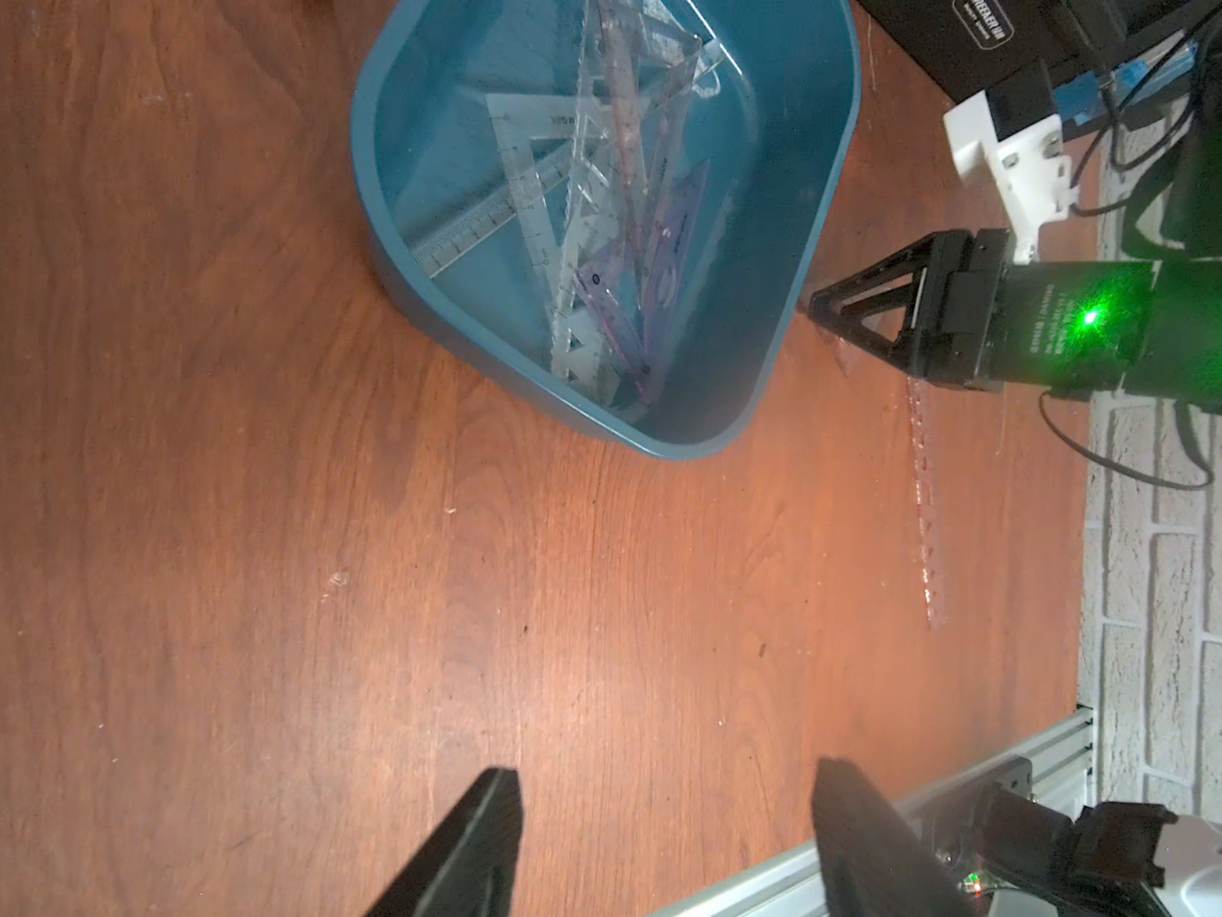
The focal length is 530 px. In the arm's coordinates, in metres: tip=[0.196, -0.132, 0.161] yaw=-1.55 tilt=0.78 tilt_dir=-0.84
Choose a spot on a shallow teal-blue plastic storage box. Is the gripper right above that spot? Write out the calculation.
Shallow teal-blue plastic storage box: at (759, 167)
Spot straight below the gripper: (453, 611)
Error right in the image ≈ 0.159 m
Error up in the image ≈ 0.217 m
Image right, in the arm's axes = (cos(yaw), sin(yaw)) = (cos(-1.55), sin(-1.55)) = (0.021, -1.000)
Image up, in the arm's axes = (-sin(yaw), cos(yaw)) = (1.000, 0.021)
Move = error right · image right + error up · image up = 0.159 · (0.021, -1.000) + 0.217 · (1.000, 0.021) = (0.220, -0.154) m
New position = tip + move = (0.196, -0.132) + (0.220, -0.154) = (0.416, -0.286) m
Length of the move = √(0.220² + (-0.154)²) = 0.269 m
Lined up (within 0.02 m)? 0.269 ≥ 0.02, so no
